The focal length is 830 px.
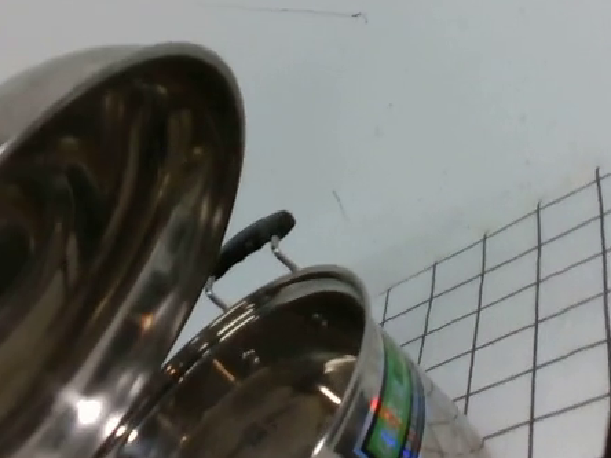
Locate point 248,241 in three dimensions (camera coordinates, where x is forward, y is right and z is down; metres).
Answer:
(0.523, -0.036, 0.008)

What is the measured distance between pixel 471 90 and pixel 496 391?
216 mm

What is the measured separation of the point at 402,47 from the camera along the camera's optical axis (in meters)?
0.578

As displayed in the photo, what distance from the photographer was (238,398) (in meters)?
0.508

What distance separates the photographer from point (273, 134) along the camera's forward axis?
0.637 metres

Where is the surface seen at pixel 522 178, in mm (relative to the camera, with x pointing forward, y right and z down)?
(634, 166, -39)

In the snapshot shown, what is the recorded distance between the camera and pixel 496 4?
21.57 inches

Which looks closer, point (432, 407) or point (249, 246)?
point (432, 407)

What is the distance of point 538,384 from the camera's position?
0.486 meters

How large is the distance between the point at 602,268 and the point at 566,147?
12.3 centimetres

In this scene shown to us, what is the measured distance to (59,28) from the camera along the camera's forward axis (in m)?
0.607

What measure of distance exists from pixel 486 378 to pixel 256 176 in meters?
0.247

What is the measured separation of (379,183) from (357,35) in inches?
5.00

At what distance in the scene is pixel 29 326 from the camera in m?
0.366

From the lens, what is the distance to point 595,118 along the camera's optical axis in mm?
594

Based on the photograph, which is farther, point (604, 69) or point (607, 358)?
point (604, 69)
